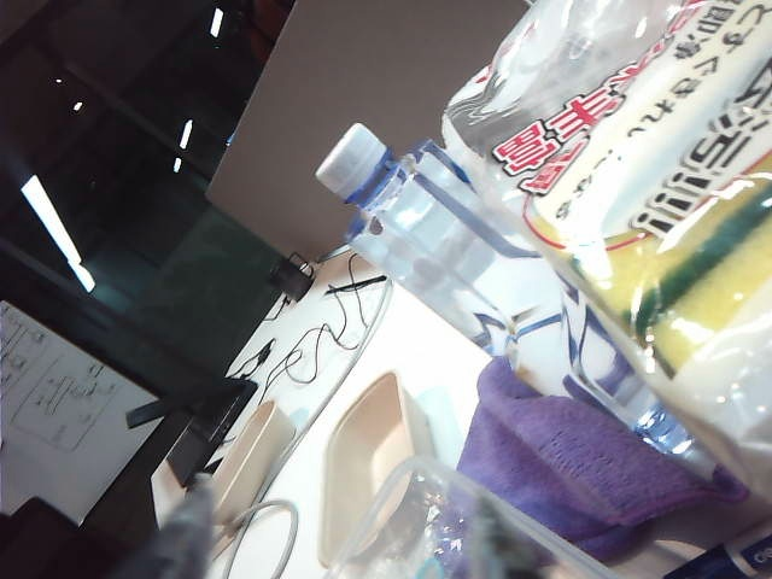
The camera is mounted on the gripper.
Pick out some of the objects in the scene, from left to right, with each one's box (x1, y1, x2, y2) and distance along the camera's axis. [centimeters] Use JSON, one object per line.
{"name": "beige plastic tray", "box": [212, 400, 294, 525], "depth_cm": 76.9}
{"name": "black cable", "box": [263, 293, 359, 397], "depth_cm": 109.5}
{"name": "clear plastic water bottle", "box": [316, 124, 552, 355], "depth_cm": 23.5}
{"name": "beige plastic tray", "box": [318, 373, 433, 567], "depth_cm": 53.8}
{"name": "plastic sponge package", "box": [443, 0, 772, 498], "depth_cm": 14.1}
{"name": "purple cloth", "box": [457, 358, 748, 558], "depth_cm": 24.6}

